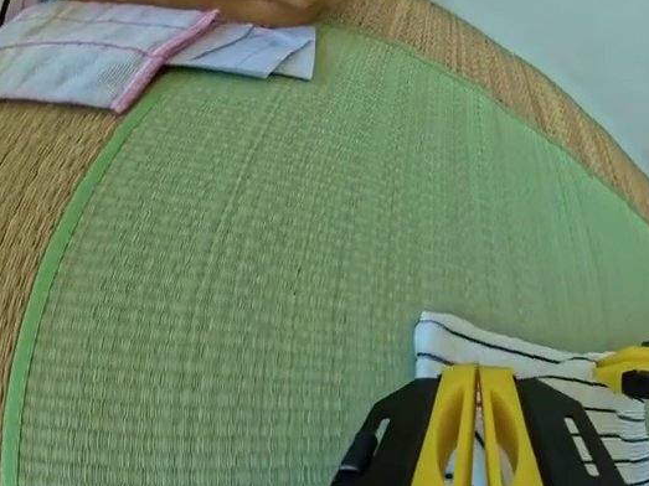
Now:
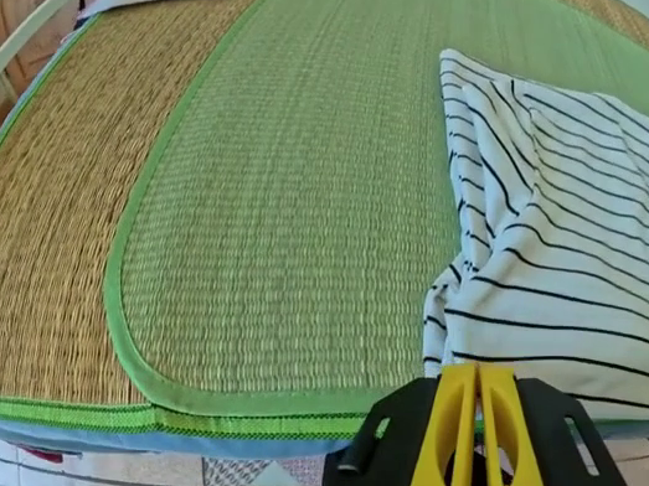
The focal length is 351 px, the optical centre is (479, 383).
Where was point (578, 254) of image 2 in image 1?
out of view
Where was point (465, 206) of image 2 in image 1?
out of view
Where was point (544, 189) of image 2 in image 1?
out of view
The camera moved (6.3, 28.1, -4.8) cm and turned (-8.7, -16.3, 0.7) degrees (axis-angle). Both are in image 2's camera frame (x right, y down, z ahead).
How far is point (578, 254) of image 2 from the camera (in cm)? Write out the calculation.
Match in image 1: out of view, so can't triangulate
Estimated depth ~ 28.0 cm
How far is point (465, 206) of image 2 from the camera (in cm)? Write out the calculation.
Match in image 1: out of view, so can't triangulate
Estimated depth ~ 24.4 cm
